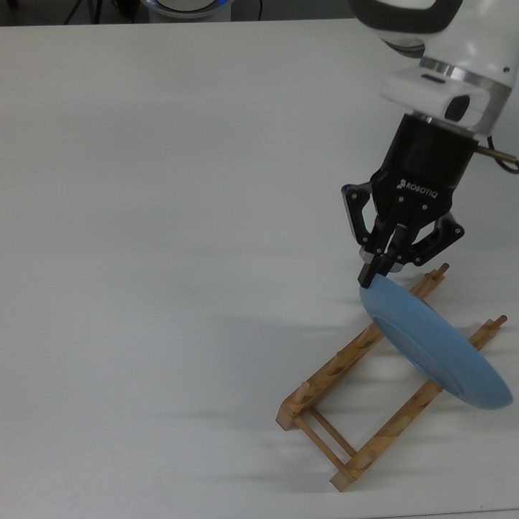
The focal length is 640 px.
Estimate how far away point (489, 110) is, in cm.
57.7
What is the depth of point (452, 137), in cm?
58.4
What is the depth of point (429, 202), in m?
0.62
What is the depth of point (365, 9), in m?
0.59
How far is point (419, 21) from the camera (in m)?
0.57
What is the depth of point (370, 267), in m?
0.65
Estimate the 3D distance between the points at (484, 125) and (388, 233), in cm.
13.2
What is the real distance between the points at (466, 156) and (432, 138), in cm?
4.0
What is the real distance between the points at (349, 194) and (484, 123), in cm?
13.7
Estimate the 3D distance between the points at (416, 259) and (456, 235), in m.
0.05
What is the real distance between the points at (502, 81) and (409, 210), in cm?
14.2
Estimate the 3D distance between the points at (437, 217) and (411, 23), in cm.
18.5
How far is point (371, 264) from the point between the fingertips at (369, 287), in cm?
2.9
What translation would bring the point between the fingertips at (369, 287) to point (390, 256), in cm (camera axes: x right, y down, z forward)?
1.8, -3.1, -1.6
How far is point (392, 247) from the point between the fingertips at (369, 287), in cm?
4.7
